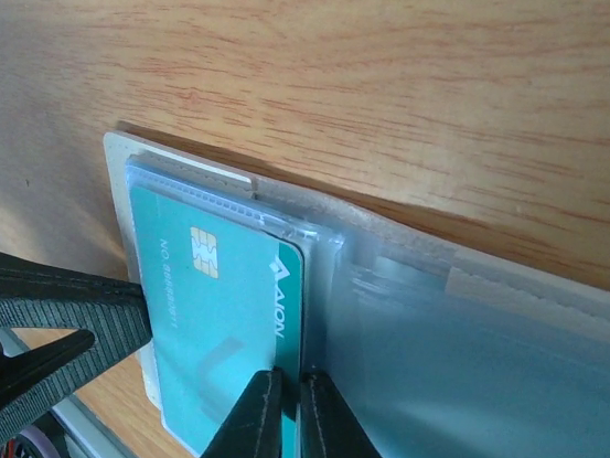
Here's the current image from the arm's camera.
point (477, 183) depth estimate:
6.6 centimetres
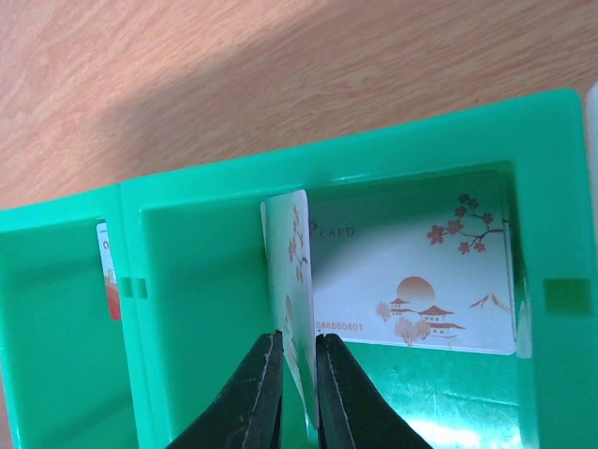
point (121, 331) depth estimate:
22.9 centimetres
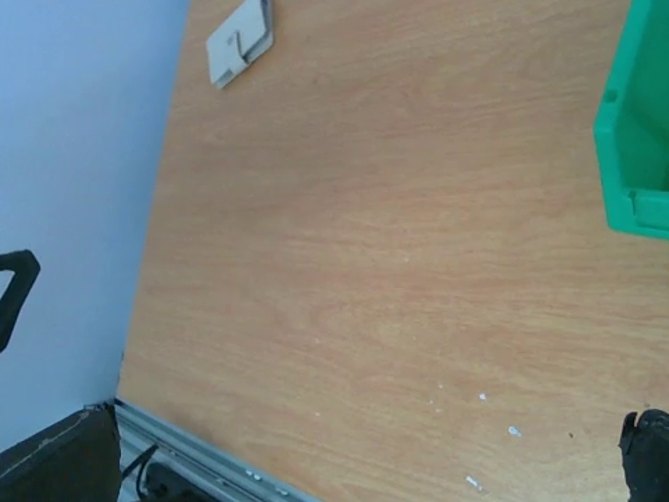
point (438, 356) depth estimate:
38.6 centimetres
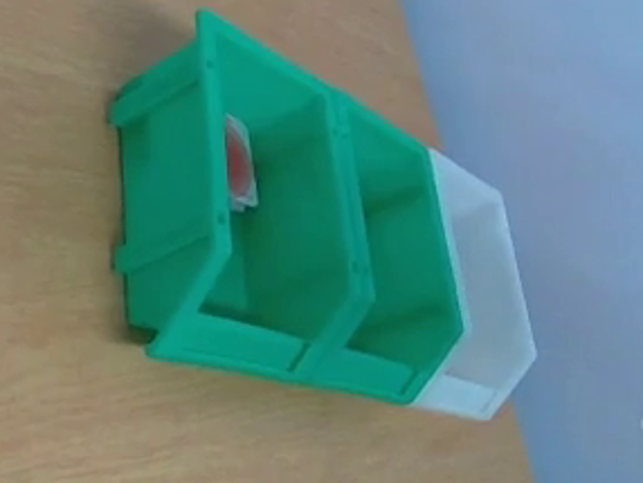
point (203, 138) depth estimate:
44.0 centimetres
